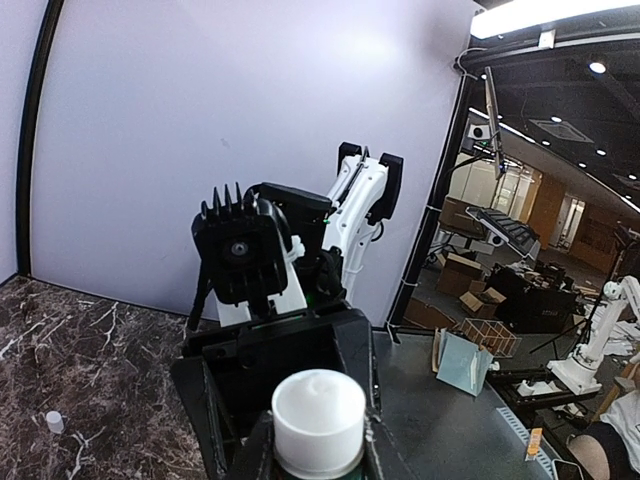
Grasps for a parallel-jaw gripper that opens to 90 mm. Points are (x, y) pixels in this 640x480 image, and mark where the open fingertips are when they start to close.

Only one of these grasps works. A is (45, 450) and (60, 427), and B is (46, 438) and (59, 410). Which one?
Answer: B

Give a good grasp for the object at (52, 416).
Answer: [[42, 427], [69, 421]]

